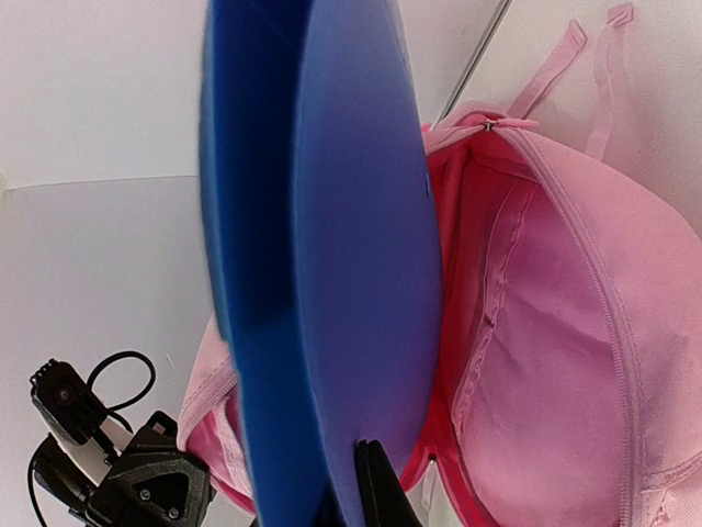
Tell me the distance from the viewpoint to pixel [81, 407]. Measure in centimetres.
19.6 cm
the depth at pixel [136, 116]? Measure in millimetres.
537 mm
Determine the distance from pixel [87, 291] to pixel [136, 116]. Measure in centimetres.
36.3 cm
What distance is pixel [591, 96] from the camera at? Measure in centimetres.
23.2 cm
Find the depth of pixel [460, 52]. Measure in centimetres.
44.6 cm
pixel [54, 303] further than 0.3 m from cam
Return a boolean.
true
